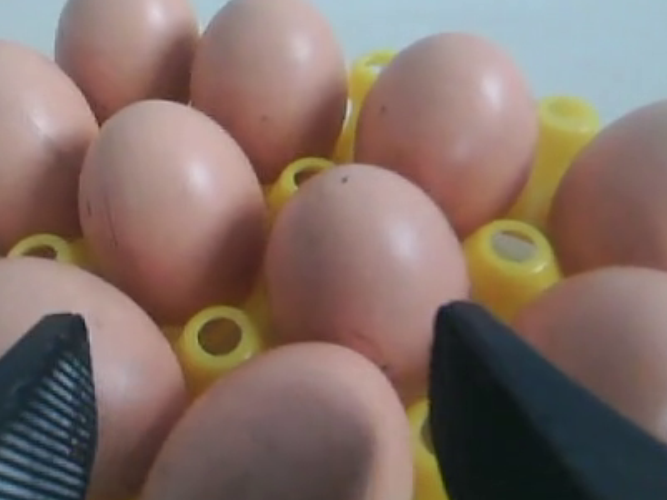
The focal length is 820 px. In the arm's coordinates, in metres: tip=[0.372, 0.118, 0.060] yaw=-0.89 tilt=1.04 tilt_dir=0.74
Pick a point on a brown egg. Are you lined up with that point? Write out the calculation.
Brown egg: pixel (280, 482)
Spot straight below the gripper: (268, 413)
Gap right in the picture ≈ 0.002 m
Gap up in the picture ≈ -0.010 m
Picture right, in the arm's axes = (cos(yaw), sin(yaw)) = (cos(-0.89), sin(-0.89)) = (0.629, -0.777)
Picture up, in the arm's axes = (-sin(yaw), cos(yaw)) = (0.777, 0.629)
Move = gap right × picture right + gap up × picture up = 0.002 × (0.629, -0.777) + (-0.010) × (0.777, 0.629) = (-0.007, -0.008) m
New position = tip + move = (0.372, 0.118) + (-0.007, -0.008) = (0.365, 0.110) m
Length of the move = √((-0.007)² + (-0.008)²) = 0.011 m
Lined up (within 0.02 m)? 0.011 < 0.02, so yes
